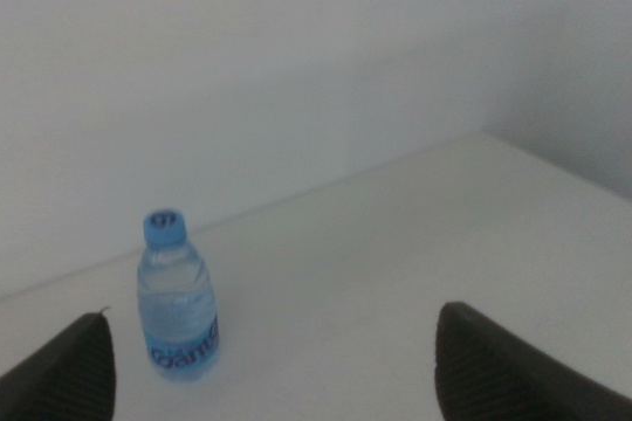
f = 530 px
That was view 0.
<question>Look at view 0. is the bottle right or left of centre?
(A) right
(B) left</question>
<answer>B</answer>
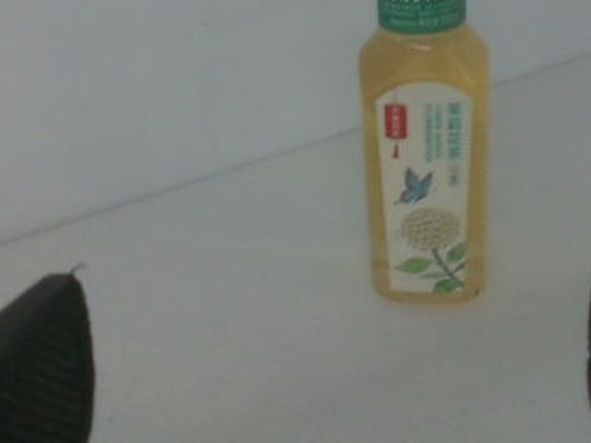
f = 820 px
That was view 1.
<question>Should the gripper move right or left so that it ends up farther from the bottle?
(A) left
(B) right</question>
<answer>A</answer>
